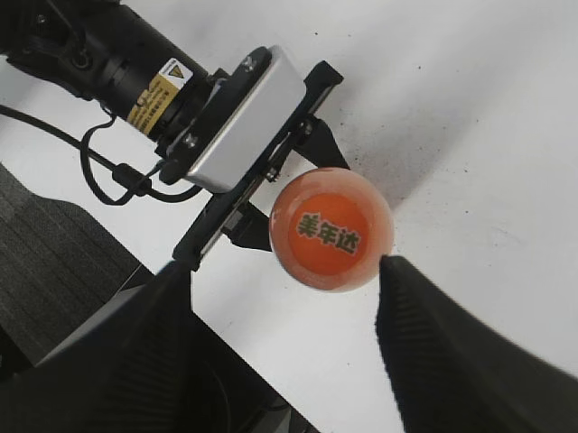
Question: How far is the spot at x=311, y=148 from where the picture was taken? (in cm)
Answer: 28.4 centimetres

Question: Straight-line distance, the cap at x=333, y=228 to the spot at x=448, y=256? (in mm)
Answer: 256 millimetres

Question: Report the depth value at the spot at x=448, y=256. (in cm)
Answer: 37.6 centimetres

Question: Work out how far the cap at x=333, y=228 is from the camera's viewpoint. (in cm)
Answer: 15.2 centimetres

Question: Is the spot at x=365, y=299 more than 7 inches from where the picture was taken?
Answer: yes

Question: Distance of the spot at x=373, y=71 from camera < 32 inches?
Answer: yes

